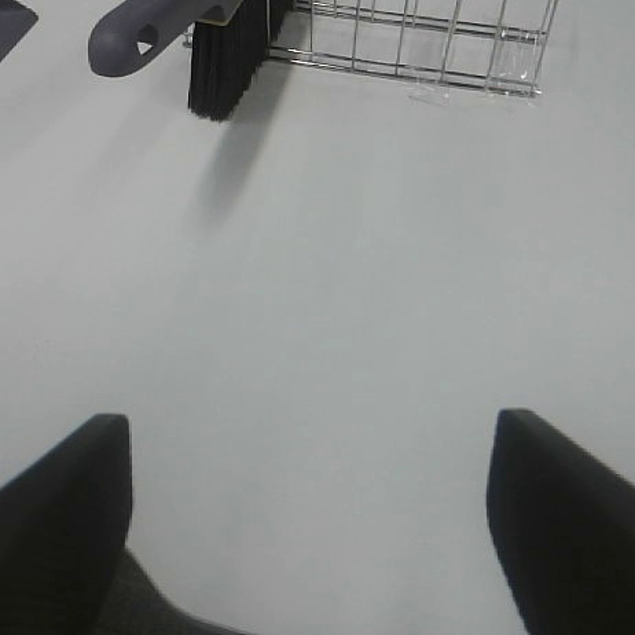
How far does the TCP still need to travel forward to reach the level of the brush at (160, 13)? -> About 26.9 centimetres, forward only.
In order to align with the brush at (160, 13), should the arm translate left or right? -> Confirmed: left.
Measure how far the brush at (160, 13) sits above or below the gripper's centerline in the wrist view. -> That's 7.4 centimetres up, gripper frame.
